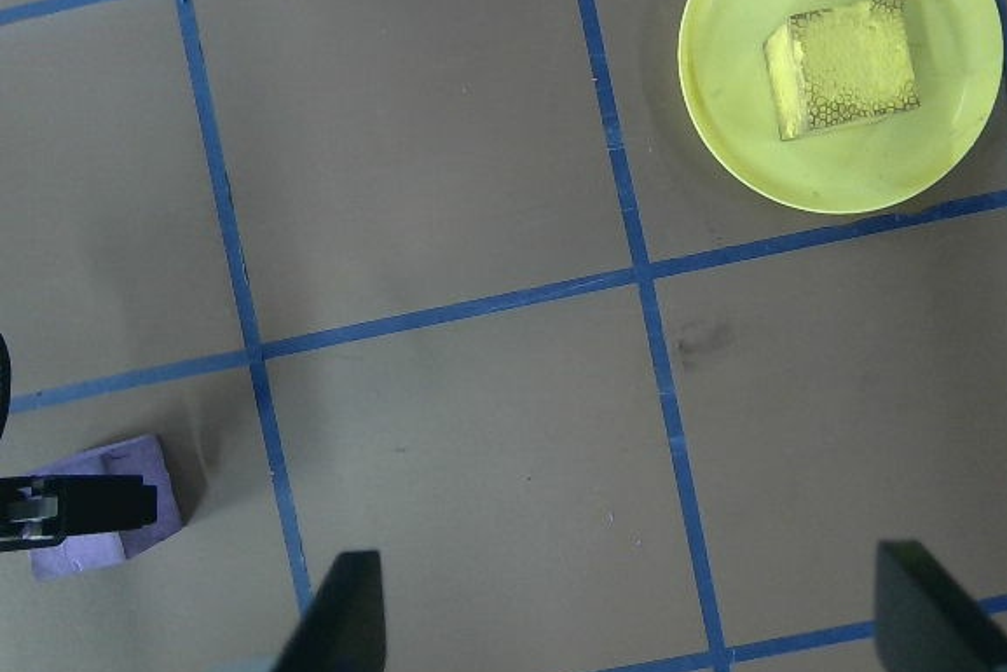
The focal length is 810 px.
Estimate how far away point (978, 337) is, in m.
0.481
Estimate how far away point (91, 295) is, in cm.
49.9
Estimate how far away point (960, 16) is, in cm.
47.1
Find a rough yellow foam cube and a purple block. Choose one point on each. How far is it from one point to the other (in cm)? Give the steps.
Rough yellow foam cube: pixel (840, 61), depth ≈ 41.6 cm
Purple block: pixel (137, 456), depth ≈ 47.6 cm
Gap across the image ≈ 45.2 cm
Depth gap = 47.6 - 41.6 = 6.0 cm
Straight-line distance = sqrt(gap across the image^2 + depth gap^2) = sqrt(45.2^2 + 6.0^2) = 45.6 cm
